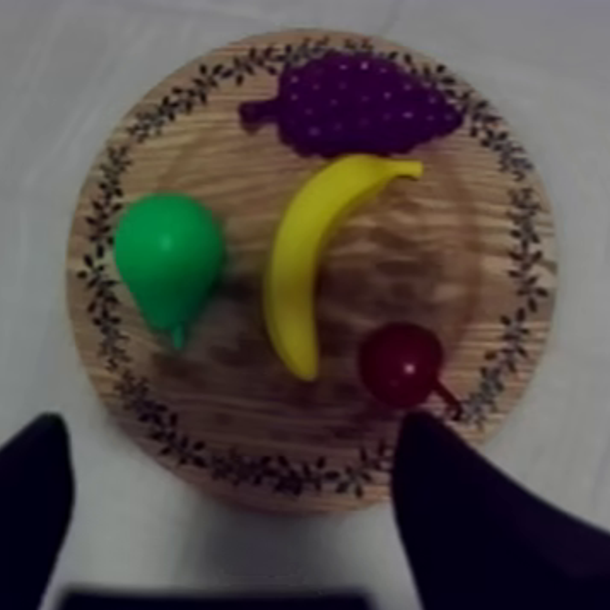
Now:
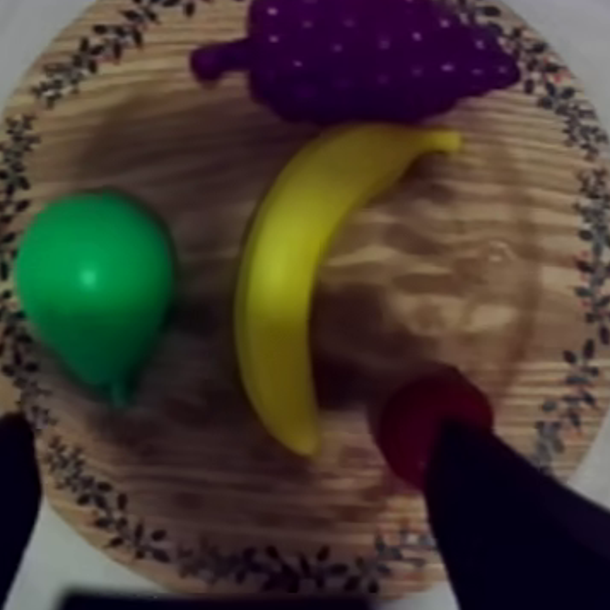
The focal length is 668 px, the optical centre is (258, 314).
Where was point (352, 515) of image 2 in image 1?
[343, 433]
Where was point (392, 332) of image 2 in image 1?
[374, 301]
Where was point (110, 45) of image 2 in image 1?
[183, 102]
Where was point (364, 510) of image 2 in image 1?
[352, 430]
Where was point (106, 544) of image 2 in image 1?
[158, 452]
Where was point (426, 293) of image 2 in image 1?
[399, 274]
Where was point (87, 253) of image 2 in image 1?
[165, 228]
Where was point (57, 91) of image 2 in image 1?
[145, 131]
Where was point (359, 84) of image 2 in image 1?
[349, 125]
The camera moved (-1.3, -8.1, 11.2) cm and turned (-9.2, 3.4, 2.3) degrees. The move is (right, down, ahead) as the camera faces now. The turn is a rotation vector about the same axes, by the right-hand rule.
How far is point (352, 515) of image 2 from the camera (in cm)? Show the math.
In image 1: (343, 433)
Lens distortion: too large to triangulate
Depth ≈ 28.1 cm
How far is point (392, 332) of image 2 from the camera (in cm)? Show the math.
In image 1: (374, 301)
Lens distortion: small
Without the rotation = (374, 301) rotated by (9.2, -3.4, -2.3) degrees = (332, 189)
Disparity in y = 189 − 332 = -143 px
Pixels from centre = 189 − 314 = -125 px
Depth = (focal length × move down − pixels from centre × move ahead) ÷ disparity = (668 × (-8.1) − (-125) × 11.2) ÷ (-143) = (-5410.8 − (-1400)) ÷ (-143) = -4010.8 ÷ (-143) = 28.0 cm
